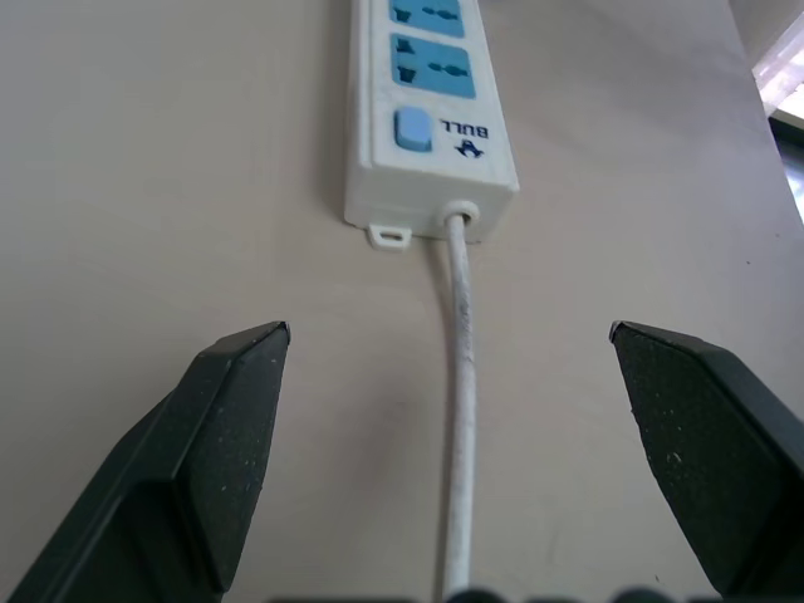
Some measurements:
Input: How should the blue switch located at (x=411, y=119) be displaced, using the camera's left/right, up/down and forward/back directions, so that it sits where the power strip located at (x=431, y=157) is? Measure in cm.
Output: Right by 0.7 centimetres / down by 1.4 centimetres / back by 0.3 centimetres
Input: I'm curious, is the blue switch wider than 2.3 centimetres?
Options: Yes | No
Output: No
